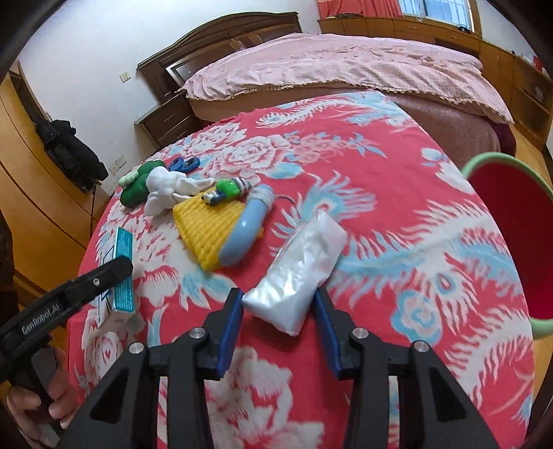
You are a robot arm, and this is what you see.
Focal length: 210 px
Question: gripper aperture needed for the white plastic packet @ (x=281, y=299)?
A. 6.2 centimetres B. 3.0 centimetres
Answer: B. 3.0 centimetres

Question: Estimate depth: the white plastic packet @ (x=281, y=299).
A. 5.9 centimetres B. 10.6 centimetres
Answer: B. 10.6 centimetres

